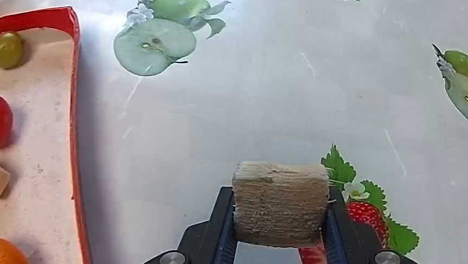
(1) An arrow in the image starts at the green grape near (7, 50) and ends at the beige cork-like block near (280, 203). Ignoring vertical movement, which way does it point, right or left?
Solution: right
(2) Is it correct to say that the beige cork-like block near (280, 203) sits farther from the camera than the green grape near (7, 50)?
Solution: no
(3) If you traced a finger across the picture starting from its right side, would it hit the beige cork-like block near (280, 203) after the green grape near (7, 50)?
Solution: no
